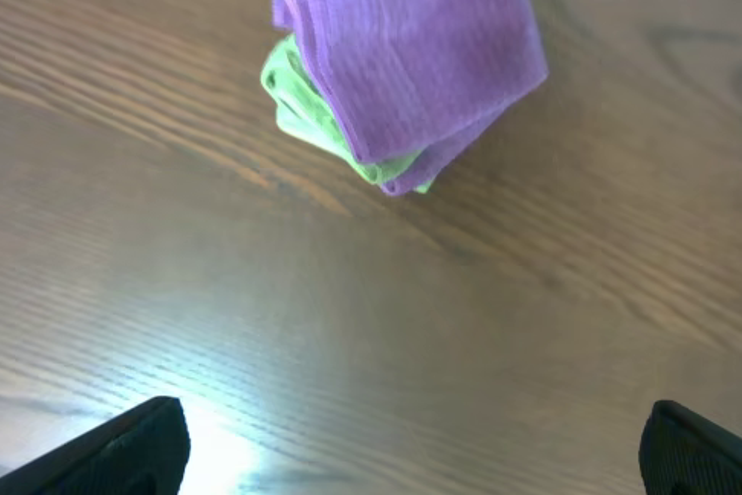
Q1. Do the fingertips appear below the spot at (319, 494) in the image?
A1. No

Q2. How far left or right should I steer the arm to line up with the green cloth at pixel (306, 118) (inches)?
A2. 2.5 left

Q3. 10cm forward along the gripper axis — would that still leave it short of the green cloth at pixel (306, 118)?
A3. Yes

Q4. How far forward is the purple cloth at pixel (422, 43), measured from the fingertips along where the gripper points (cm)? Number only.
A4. 25.2

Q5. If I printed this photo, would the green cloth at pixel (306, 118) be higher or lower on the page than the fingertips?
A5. Higher

